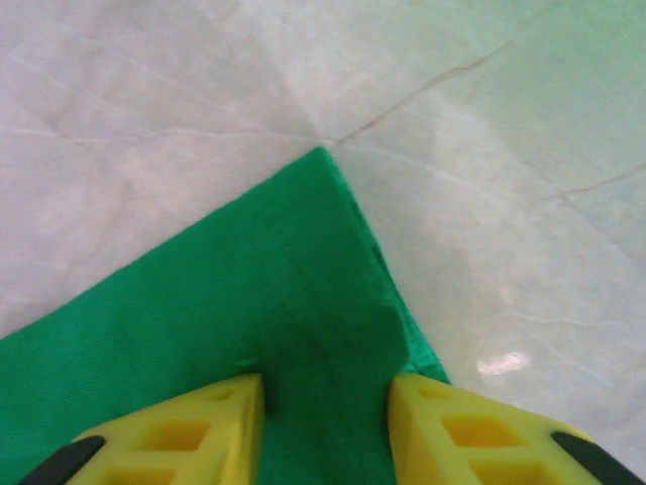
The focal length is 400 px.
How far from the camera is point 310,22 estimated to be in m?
0.080

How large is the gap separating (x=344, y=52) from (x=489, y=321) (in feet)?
0.220

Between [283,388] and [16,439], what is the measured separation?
7.9 cm

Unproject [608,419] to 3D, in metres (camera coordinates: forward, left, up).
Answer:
(0.094, -0.069, -0.042)

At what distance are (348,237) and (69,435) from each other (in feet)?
0.308

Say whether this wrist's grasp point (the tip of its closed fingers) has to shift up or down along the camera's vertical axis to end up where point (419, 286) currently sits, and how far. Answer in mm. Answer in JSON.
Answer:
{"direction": "up", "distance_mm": 25}

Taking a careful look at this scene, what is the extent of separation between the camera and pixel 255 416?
3.19 inches

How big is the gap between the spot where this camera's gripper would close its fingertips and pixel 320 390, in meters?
0.006

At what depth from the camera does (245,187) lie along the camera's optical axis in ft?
0.293

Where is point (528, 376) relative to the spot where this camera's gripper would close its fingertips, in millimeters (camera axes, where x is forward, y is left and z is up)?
(0, -48, 4)

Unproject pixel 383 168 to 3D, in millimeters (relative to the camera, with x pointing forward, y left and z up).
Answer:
(85, -14, 16)

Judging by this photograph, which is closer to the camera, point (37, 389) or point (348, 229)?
point (348, 229)

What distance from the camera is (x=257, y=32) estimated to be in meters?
0.081

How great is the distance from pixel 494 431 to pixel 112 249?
0.091 m

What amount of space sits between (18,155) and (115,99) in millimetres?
29

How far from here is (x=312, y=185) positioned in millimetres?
85

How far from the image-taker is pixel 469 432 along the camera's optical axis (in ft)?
0.232

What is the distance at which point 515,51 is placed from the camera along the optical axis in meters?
0.077

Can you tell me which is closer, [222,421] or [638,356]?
[222,421]

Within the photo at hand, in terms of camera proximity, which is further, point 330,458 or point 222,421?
point 330,458

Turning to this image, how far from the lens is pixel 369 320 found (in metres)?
0.083

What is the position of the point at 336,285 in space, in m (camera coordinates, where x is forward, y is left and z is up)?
(0.083, -0.004, -0.009)

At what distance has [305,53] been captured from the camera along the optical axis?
81 mm

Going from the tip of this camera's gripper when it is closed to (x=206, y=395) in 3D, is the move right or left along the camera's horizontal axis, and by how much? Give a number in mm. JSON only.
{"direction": "left", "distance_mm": 23}
